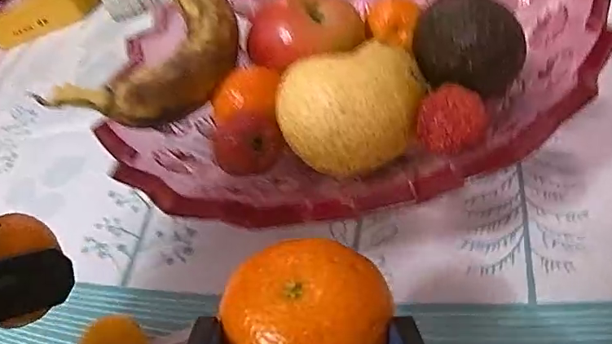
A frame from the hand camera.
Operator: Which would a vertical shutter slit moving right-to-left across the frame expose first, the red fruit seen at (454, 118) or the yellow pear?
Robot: the red fruit
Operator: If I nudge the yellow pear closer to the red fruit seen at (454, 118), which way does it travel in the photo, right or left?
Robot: right
